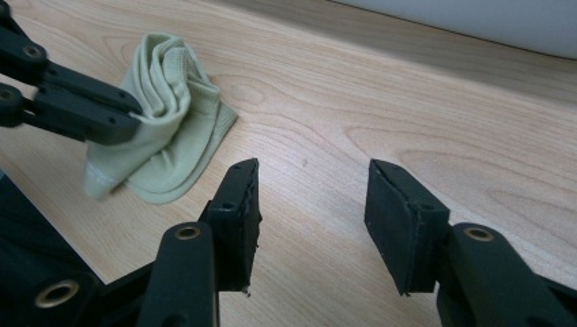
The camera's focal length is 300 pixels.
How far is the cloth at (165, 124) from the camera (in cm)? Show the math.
True span: about 8.7 cm
Edges: (132, 190), (198, 60)
Apparent span = sqrt((198 - 132)^2 + (190 - 60)^2) = 146 px
Distance from the camera = focal length * true span / apparent span = 300 * 8.7 / 146 = 17.9 cm
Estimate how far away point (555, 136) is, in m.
0.123
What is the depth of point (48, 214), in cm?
18.8
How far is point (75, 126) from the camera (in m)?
0.137
